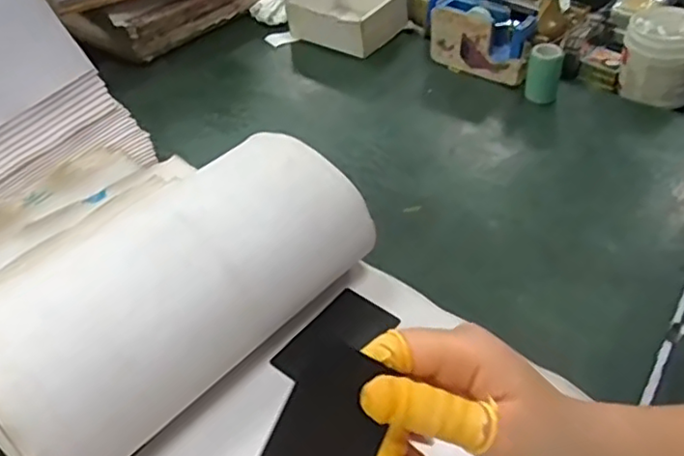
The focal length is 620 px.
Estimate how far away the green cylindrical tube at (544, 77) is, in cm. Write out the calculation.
Endpoints: (549, 43), (537, 104)
True span ≈ 7.9 cm
Apparent span = √((549 − 537)² + (104 − 43)²) = 62 px
Distance = focal length × true span ÷ apparent span = 620 × 7.9 ÷ 62 = 79.0 cm
